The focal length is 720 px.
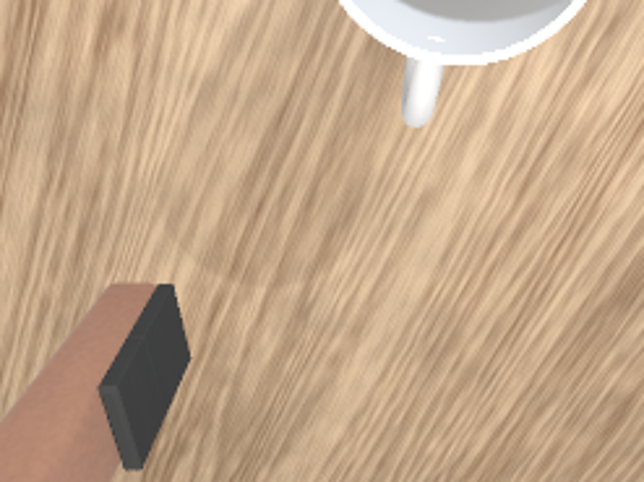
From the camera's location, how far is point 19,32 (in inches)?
12.90

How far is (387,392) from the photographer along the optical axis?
0.414 metres

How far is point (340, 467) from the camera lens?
44.9 cm

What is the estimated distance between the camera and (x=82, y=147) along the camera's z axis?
1.161 ft

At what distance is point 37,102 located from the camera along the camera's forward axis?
344mm

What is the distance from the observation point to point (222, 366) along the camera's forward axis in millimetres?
416

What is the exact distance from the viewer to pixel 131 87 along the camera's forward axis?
1.099 ft

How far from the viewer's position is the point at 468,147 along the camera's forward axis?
1.086ft

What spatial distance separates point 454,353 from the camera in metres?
0.395
